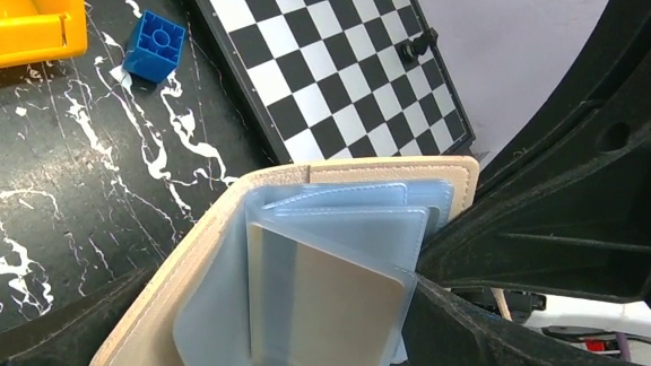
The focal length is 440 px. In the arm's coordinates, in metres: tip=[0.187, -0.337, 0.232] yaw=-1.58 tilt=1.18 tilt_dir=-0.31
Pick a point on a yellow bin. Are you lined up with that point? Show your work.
Yellow bin: pixel (3, 9)
Going straight down, the gripper lands at: (275, 281)
Gap right in the image ≈ -0.085 m
Gap up in the image ≈ 0.194 m
Image right, in the arm's axes = (cos(yaw), sin(yaw)) = (cos(-1.58), sin(-1.58)) = (-0.009, -1.000)
Image up, in the arm's axes = (-sin(yaw), cos(yaw)) = (1.000, -0.009)
Move = gap right × image right + gap up × image up = -0.085 × (-0.009, -1.000) + 0.194 × (1.000, -0.009) = (0.195, 0.083) m
New position = tip + move = (0.187, -0.337) + (0.195, 0.083) = (0.382, -0.254) m
Distance to move = √(0.195² + 0.083²) = 0.212 m
Lined up (within 0.02 m)? 0.212 ≥ 0.02, so no
